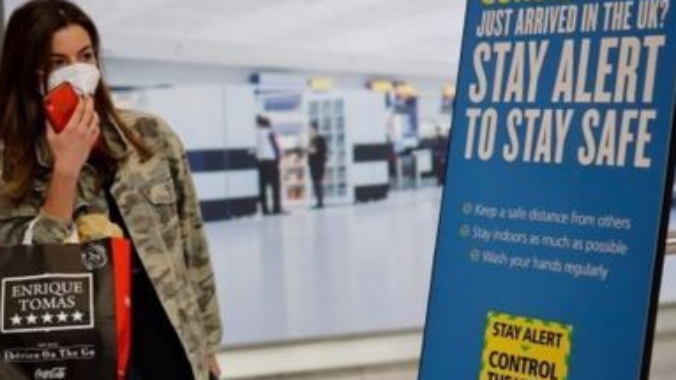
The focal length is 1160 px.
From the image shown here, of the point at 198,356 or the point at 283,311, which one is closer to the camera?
the point at 198,356

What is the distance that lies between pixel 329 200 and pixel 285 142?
328mm

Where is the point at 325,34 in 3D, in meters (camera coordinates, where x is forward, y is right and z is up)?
(4.91, -0.05, 0.65)

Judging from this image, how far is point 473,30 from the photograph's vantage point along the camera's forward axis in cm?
231

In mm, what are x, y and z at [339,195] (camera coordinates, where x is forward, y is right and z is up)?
(5052, 8, -23)

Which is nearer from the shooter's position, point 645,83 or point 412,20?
point 645,83

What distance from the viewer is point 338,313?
5024 millimetres

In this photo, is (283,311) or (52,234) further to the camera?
(283,311)

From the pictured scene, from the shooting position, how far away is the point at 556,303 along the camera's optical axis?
2117 millimetres

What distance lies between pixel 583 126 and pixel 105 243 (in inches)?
35.1

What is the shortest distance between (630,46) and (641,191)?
10.1 inches

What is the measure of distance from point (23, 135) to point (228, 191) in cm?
273

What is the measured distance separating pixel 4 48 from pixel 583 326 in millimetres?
1206

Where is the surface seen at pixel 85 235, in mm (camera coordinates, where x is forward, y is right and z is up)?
(2178, -473, -86)

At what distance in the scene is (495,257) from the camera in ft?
7.35

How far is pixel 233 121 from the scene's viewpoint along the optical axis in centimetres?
487

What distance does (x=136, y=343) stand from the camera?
2236 mm

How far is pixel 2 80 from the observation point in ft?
7.31

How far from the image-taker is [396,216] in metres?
5.12

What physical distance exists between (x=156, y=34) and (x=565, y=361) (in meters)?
3.06

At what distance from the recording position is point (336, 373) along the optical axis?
496 cm
